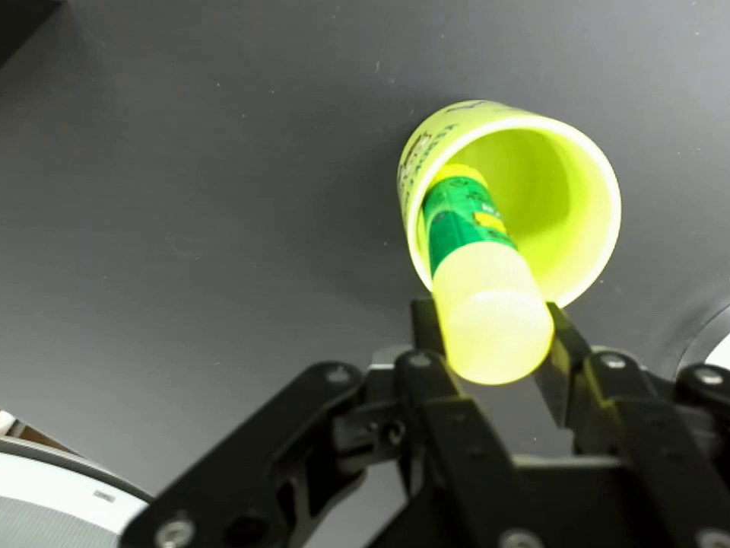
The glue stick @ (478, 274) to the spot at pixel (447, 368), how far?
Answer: 37 mm
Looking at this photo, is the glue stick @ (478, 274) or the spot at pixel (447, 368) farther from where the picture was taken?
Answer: the glue stick @ (478, 274)
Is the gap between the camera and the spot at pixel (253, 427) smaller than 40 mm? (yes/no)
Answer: no
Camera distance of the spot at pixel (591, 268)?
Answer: 208 mm
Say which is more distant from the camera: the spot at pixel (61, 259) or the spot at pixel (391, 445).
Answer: the spot at pixel (61, 259)
